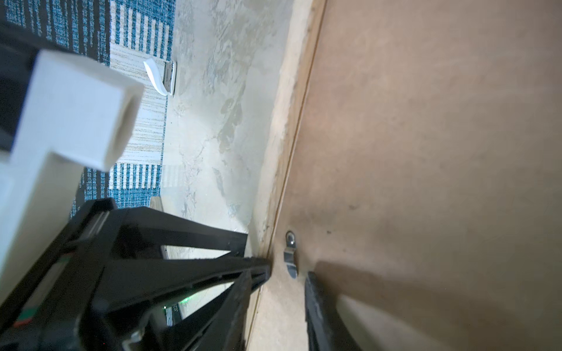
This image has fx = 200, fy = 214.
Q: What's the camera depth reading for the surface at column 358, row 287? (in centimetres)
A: 8.1 centimetres
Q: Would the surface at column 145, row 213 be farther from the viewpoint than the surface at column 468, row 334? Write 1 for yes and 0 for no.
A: 1
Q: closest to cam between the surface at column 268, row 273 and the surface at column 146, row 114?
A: The surface at column 268, row 273
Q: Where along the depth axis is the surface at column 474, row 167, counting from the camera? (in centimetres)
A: 5.4 centimetres
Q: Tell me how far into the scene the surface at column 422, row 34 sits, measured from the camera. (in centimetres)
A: 6.3 centimetres
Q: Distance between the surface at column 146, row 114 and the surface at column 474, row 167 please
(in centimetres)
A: 59.7 centimetres
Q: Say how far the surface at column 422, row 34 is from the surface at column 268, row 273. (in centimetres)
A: 12.6 centimetres
